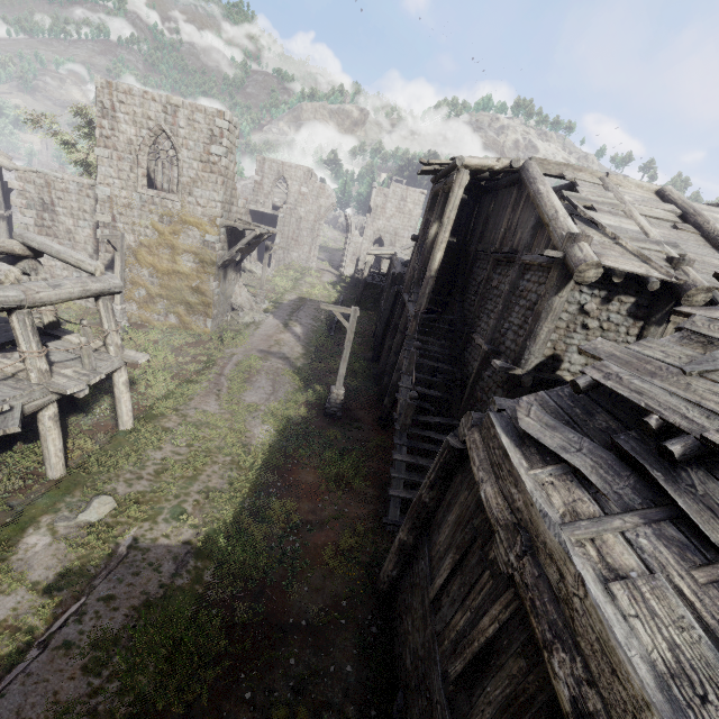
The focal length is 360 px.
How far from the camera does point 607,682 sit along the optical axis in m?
2.52

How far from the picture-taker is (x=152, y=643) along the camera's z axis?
6.32m

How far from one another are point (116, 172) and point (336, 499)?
62.2 feet

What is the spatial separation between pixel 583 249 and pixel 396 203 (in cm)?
3652

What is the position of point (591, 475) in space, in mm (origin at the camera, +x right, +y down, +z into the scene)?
(2565, 1286, 3975)

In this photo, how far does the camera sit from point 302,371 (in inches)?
736

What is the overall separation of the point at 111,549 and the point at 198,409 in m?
6.23

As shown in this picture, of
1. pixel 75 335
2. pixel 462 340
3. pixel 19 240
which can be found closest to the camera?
pixel 19 240

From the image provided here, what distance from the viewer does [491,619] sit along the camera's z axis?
4043mm

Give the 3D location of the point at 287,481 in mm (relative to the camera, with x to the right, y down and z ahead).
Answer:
(-2286, 3846, 11344)

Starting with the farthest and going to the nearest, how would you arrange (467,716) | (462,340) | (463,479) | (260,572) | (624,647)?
(462,340)
(260,572)
(463,479)
(467,716)
(624,647)

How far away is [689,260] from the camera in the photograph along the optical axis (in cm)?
828

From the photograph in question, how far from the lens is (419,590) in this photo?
643cm

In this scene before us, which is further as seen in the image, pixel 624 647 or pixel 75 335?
pixel 75 335

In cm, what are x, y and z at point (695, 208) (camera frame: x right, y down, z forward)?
(1016, -456, 1086)

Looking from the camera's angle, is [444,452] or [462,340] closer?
[444,452]

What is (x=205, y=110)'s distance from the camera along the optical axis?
677 inches

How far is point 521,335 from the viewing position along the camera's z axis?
9734mm

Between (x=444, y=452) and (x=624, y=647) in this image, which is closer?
(x=624, y=647)

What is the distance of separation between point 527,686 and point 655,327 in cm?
872

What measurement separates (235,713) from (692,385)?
8255mm

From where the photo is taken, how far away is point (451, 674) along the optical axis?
4375mm

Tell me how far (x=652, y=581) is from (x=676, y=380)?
248cm
